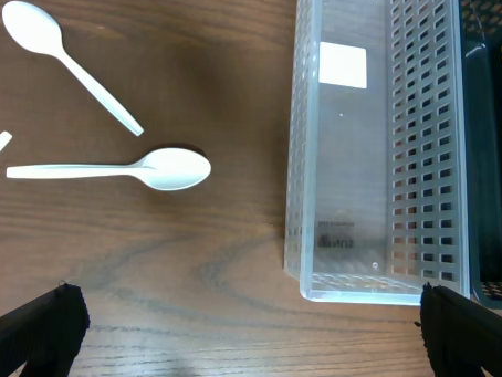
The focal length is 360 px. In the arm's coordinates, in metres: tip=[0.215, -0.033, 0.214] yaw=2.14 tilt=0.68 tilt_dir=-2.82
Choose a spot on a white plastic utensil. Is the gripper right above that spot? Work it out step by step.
White plastic utensil: pixel (174, 168)
Where the gripper would land: (195, 265)
Error right in the image ≈ -0.023 m
Error up in the image ≈ 0.083 m
Image right, in the arm's axes = (cos(yaw), sin(yaw)) = (cos(2.14), sin(2.14)) = (-0.539, 0.842)
Image up, in the arm's axes = (-sin(yaw), cos(yaw)) = (-0.842, -0.539)
Move = error right × image right + error up × image up = -0.023 × (-0.539, 0.842) + 0.083 × (-0.842, -0.539) = (-0.057, -0.064) m
Goal = tip + move = (0.215, -0.033) + (-0.057, -0.064) = (0.158, -0.097) m
Length of the move = √((-0.057)² + (-0.064)²) = 0.086 m
Lined up (within 0.02 m)? 0.086 ≥ 0.02, so no
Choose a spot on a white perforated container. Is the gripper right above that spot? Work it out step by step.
White perforated container: pixel (377, 212)
Where the gripper would land: (195, 265)
Error right in the image ≈ 0.175 m
Error up in the image ≈ 0.052 m
Image right, in the arm's axes = (cos(yaw), sin(yaw)) = (cos(2.14), sin(2.14)) = (-0.539, 0.842)
Image up, in the arm's axes = (-sin(yaw), cos(yaw)) = (-0.842, -0.539)
Move = error right × image right + error up × image up = 0.175 × (-0.539, 0.842) + 0.052 × (-0.842, -0.539) = (-0.138, 0.119) m
Goal = tip + move = (0.215, -0.033) + (-0.138, 0.119) = (0.077, 0.086) m
Length of the move = √((-0.138)² + 0.119²) = 0.182 m
Lined up (within 0.02 m)? 0.182 ≥ 0.02, so no
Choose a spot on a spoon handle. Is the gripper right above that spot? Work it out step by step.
Spoon handle: pixel (105, 98)
Where the gripper would land: (195, 265)
Error right in the image ≈ -0.086 m
Error up in the image ≈ 0.144 m
Image right, in the arm's axes = (cos(yaw), sin(yaw)) = (cos(2.14), sin(2.14)) = (-0.539, 0.842)
Image up, in the arm's axes = (-sin(yaw), cos(yaw)) = (-0.842, -0.539)
Move = error right × image right + error up × image up = -0.086 × (-0.539, 0.842) + 0.144 × (-0.842, -0.539) = (-0.075, -0.150) m
Goal = tip + move = (0.215, -0.033) + (-0.075, -0.150) = (0.140, -0.183) m
Length of the move = √((-0.075)² + (-0.150)²) = 0.168 m
Lined up (within 0.02 m)? 0.168 ≥ 0.02, so no
